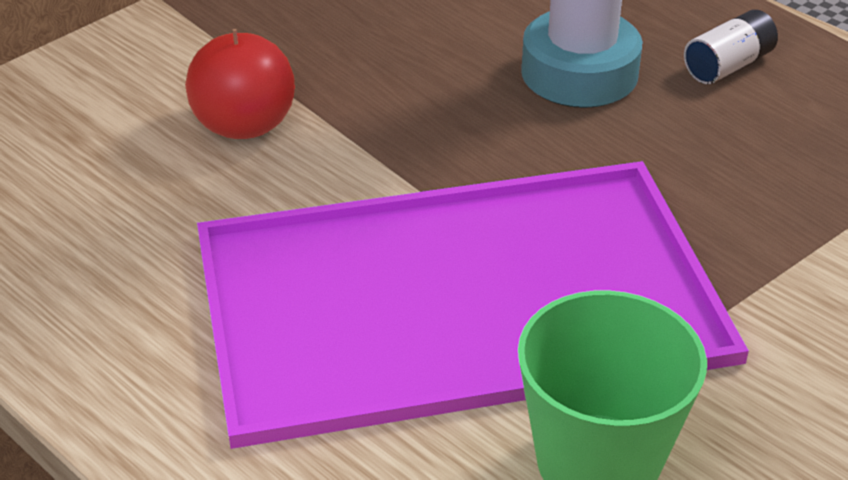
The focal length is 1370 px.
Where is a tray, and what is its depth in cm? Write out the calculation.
Location: (430, 295)
Edges: (214, 335), (699, 263)
Size in the image = √((699 − 214)² + (335 − 263)²) = 490 px
Real size ≈ 28.0 cm
Depth = focal length × real size ÷ size in the image = 1370 × 28.0 ÷ 490 = 78.3 cm
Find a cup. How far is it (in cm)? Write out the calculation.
Location: (609, 380)
Edges: (523, 385), (701, 385)
Size in the image = 701 − 523 = 178 px
Real size ≈ 8.2 cm
Depth = focal length × real size ÷ size in the image = 1370 × 8.2 ÷ 178 = 63.1 cm
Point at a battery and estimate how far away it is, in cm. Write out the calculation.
Location: (730, 46)
Edges: (688, 68), (773, 23)
Size in the image = √((773 − 688)² + (68 − 23)²) = 96 px
Real size ≈ 6.8 cm
Depth = focal length × real size ÷ size in the image = 1370 × 6.8 ÷ 96 = 97.0 cm
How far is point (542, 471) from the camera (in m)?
0.679
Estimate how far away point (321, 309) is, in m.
0.773
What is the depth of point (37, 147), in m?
0.893
